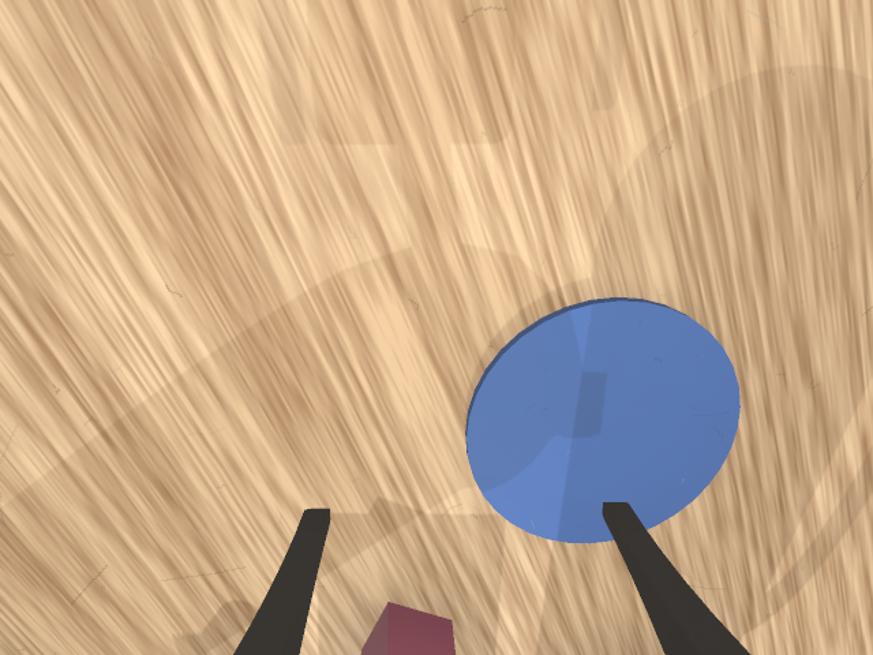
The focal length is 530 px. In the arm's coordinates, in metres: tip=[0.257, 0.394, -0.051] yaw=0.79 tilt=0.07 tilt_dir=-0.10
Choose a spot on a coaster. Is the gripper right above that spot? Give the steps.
Coaster: pixel (602, 418)
Going straight down, the gripper lands at: (450, 421)
Gap right in the image ≈ 0.052 m
Gap up in the image ≈ 0.001 m
Image right, in the arm's axes = (cos(yaw), sin(yaw)) = (cos(0.79), sin(0.79)) = (0.704, 0.710)
Image up, in the arm's axes = (-sin(yaw), cos(yaw)) = (-0.710, 0.704)
Move = gap right * image right + gap up * image up = 0.052 * (0.704, 0.710) + 0.001 * (-0.710, 0.704) = (0.036, 0.038) m
Goal = tip + move = (0.257, 0.394) + (0.036, 0.038) = (0.293, 0.432) m
Distance to move = sqrt(0.036^2 + 0.038^2) = 0.052 m
Lined up (within 0.02 m)? 0.052 >= 0.02, so no
